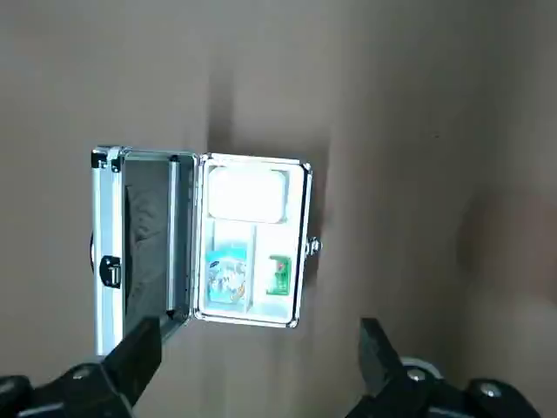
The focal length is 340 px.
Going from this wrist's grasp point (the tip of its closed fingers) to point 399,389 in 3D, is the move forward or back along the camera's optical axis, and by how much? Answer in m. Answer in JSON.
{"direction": "back", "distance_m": 0.066}

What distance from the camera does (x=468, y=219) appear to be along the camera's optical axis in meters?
0.59

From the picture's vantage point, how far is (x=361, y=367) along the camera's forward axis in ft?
0.46

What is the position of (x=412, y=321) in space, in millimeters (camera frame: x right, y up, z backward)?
(248, -201, -626)

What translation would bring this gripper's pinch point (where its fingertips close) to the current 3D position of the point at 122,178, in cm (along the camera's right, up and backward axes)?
(-14.6, 8.6, -17.2)

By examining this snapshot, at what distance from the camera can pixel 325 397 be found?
25.93 inches

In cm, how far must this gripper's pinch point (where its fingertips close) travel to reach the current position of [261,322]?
38.0

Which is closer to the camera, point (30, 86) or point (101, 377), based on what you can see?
point (101, 377)

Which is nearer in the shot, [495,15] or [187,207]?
[187,207]

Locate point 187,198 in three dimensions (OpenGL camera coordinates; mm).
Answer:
(-134, 23, -490)

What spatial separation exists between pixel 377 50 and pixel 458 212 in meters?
0.31

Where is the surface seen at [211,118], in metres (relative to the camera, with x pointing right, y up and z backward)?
(-0.120, 0.166, -0.588)

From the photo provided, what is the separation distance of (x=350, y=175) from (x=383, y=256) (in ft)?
0.52

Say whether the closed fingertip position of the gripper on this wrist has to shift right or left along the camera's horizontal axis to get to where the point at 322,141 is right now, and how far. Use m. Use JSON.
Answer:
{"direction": "right", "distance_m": 0.082}

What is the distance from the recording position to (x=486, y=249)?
59.9 cm

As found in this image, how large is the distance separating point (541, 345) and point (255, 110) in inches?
26.65

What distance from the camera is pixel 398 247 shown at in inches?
23.88

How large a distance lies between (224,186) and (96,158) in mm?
194

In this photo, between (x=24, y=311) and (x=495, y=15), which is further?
(x=24, y=311)

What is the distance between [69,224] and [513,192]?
0.80 m

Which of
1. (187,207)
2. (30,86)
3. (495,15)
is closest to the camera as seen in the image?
(187,207)

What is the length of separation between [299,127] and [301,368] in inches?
17.89

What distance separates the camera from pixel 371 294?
0.62 meters

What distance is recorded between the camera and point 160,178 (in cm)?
44.9

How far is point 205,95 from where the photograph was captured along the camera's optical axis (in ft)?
1.91

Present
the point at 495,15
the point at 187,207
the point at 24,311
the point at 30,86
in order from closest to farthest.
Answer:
the point at 187,207 < the point at 495,15 < the point at 30,86 < the point at 24,311

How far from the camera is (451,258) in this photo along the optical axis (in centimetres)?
60.5
